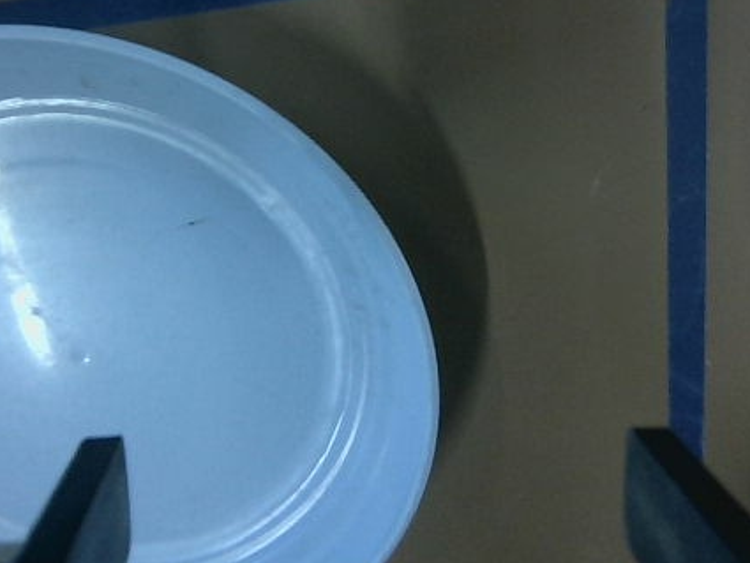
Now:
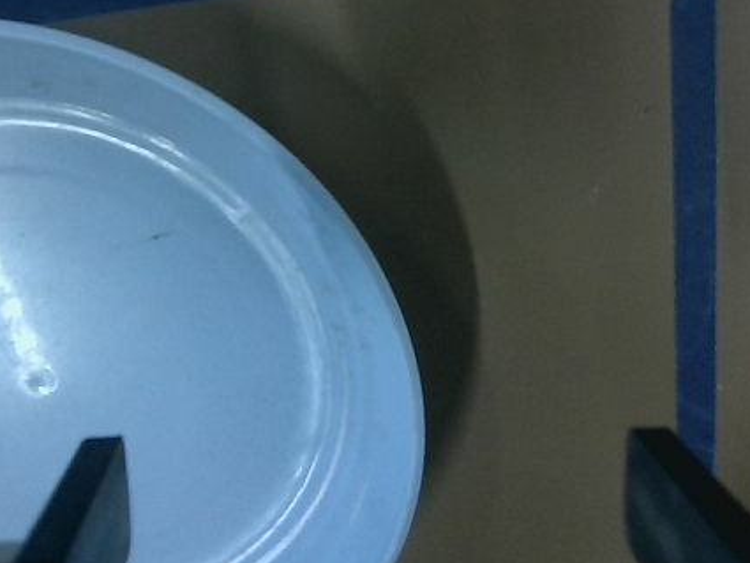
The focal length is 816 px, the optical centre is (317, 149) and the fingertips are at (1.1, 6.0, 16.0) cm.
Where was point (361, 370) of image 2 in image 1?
[380, 345]
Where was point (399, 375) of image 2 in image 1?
[416, 349]
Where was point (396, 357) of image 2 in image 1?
[413, 333]
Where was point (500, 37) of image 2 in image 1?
[510, 43]
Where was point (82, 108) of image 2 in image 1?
[127, 106]
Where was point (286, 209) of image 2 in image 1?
[314, 198]
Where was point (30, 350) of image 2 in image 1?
[74, 326]
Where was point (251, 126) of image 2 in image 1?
[283, 122]
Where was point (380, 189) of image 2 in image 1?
[399, 180]
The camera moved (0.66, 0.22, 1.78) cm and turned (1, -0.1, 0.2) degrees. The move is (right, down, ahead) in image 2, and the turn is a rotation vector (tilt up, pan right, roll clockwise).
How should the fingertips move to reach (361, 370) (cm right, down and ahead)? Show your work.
Same point in image 1: (380, 345)
Lens distortion: small
With the camera's turn undone = (380, 345) rotated by (-1, 0.1, -0.2) degrees = (382, 360)
Disparity in x = 382 - 361 = 21 px
Pixels from centre = 382 - 317 = 65 px
Depth = (focal length * move right - pixels from centre * move ahead) / disparity = (816 * 0.66 - 65 * 1.78) / 21 = (538.56 - 115.7) / 21 = 422.86 / 21 = 20.1 cm
Right of the camera = (x - centre x) * depth / focal length = (361 - 317) * 20.1 / 816 = 1.1 cm
Down from the camera = (y - centre y) * depth / focal length = (370 - 149) * 20.1 / 816 = 5.4 cm
From the fingertips = (right, down, depth) - fingertips = (1.1, 5.4, 20.1) - (1.1, 6.0, 16.0) = (0.0, -0.6, 4.1) cm
Between the fingers? no
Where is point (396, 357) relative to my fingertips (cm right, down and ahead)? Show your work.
Same point in image 1: (413, 333)
Lens distortion: small
With the camera's turn undone = (413, 333) rotated by (-1, 0.1, -0.2) degrees = (416, 348)
Disparity in x = 416 - 396 = 20 px
Pixels from centre = 416 - 317 = 99 px
Depth = (focal length * move right - pixels from centre * move ahead) / disparity = (816 * 0.66 - 99 * 1.78) / 20 = (538.56 - 176.22) / 20 = 362.34 / 20 = 18.1 cm
Right of the camera = (x - centre x) * depth / focal length = (396 - 317) * 18.1 / 816 = 1.8 cm
Down from the camera = (y - centre y) * depth / focal length = (357 - 149) * 18.1 / 816 = 4.6 cm
From the fingertips = (right, down, depth) - fingertips = (1.8, 4.6, 18.1) - (1.1, 6.0, 16.0) = (0.7, -1.4, 2.1) cm
Between the fingers? no
